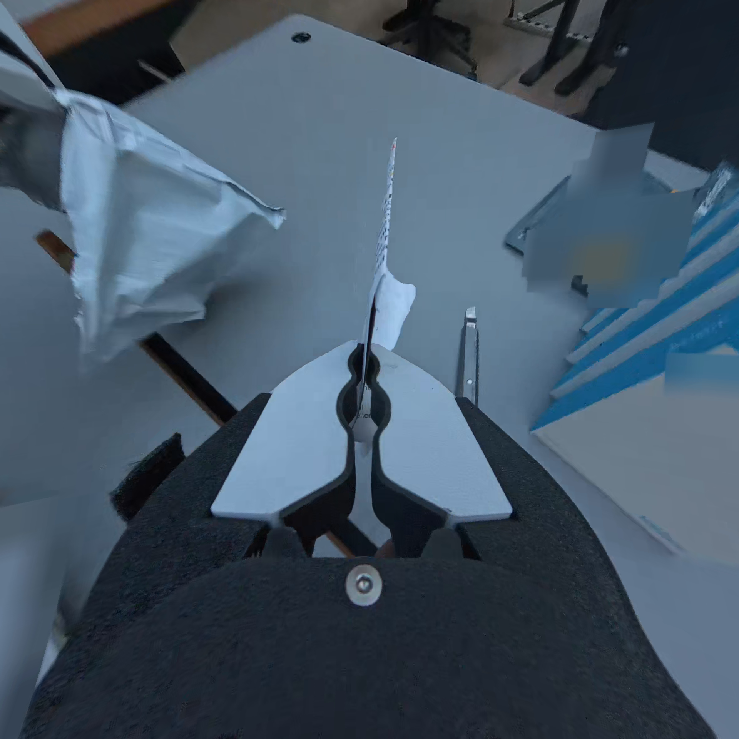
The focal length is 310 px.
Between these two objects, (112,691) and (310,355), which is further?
(310,355)

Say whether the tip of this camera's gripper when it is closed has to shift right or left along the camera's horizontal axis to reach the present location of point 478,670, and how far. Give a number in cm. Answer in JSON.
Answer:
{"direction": "right", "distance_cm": 1.6}

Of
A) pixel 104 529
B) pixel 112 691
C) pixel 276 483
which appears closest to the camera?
pixel 112 691

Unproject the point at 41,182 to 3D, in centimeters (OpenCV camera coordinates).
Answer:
(-20.2, -11.6, 19.1)

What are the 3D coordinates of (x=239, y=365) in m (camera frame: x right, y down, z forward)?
(-0.125, -0.004, 0.299)

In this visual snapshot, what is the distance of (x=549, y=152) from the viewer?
404mm

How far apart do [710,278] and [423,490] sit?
7.92 inches

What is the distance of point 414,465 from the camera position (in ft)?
0.240

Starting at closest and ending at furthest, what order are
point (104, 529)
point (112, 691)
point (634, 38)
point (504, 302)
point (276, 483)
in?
point (112, 691) → point (276, 483) → point (104, 529) → point (504, 302) → point (634, 38)

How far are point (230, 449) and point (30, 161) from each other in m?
0.243

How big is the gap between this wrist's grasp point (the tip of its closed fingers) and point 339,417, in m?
0.062

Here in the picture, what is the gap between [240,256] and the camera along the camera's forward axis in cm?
27.0

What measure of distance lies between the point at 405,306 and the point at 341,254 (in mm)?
225

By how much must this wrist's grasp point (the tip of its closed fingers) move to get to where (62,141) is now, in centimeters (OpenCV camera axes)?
(-17.6, -12.3, 3.7)

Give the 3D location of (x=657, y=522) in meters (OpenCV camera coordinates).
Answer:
(0.204, 0.109, 0.220)

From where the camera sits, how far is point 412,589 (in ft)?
0.158

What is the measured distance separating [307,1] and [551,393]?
3.385m

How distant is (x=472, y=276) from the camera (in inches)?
13.10

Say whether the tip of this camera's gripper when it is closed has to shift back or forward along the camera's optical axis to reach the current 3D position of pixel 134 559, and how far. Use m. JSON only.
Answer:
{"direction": "back", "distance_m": 0.089}

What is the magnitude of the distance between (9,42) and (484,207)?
1.261 ft

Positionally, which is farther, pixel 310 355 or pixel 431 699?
pixel 310 355

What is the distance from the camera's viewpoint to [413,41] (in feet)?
6.490

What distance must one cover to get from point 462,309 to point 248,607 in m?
0.310

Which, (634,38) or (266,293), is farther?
(634,38)

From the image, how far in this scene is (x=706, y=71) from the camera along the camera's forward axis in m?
0.388

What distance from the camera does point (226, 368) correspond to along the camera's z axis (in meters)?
0.298

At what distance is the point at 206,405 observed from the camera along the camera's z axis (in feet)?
0.935
